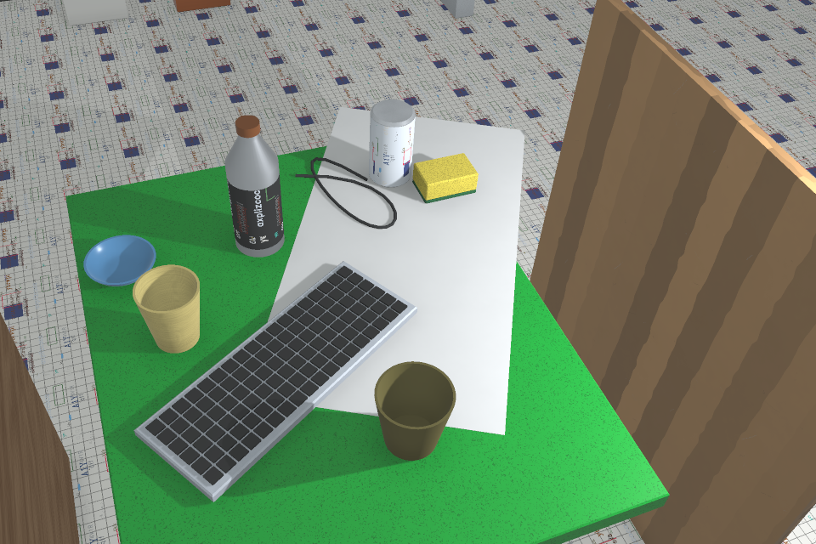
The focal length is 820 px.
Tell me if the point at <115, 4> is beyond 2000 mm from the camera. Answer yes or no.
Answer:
yes
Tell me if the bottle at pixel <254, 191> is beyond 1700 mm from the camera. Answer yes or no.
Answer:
no
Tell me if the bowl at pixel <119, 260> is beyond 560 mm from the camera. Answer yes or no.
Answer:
yes
